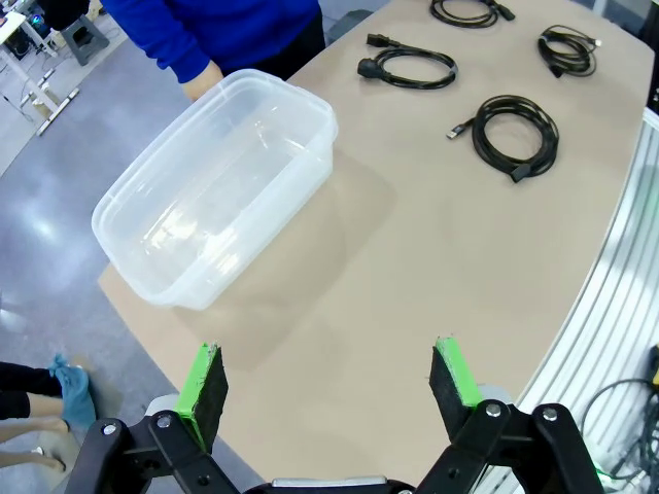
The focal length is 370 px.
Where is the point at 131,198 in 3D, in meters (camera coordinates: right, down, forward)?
(-0.287, -0.082, 0.487)

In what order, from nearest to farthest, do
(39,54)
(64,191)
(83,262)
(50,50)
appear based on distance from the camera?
(83,262)
(64,191)
(50,50)
(39,54)

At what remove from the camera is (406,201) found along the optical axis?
1.674 feet

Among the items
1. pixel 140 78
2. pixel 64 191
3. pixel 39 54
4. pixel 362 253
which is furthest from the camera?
pixel 39 54

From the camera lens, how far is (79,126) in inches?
85.24

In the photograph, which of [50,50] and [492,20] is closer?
[492,20]

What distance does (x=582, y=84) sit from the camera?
54.6 centimetres

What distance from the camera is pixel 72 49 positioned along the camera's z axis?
2.454m

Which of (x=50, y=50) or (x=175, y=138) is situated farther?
(x=50, y=50)

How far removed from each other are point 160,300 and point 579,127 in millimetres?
686

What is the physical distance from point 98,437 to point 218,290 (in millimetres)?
405

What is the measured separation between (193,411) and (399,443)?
0.364 metres

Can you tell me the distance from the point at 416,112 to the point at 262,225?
32.0cm

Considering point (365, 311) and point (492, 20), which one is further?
point (492, 20)

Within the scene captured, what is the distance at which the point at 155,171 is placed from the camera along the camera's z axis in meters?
0.499

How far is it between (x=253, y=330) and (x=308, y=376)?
0.094m

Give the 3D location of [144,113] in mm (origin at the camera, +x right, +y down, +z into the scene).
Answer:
(-1156, -884, 2034)

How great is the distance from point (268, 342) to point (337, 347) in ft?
0.294

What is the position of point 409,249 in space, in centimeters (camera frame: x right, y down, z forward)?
(10.6, -0.6, 48.3)

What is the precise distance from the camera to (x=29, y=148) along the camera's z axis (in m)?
2.248

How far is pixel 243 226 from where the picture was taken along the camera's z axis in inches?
16.14

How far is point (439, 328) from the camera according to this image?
0.438 meters

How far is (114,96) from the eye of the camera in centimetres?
220.4
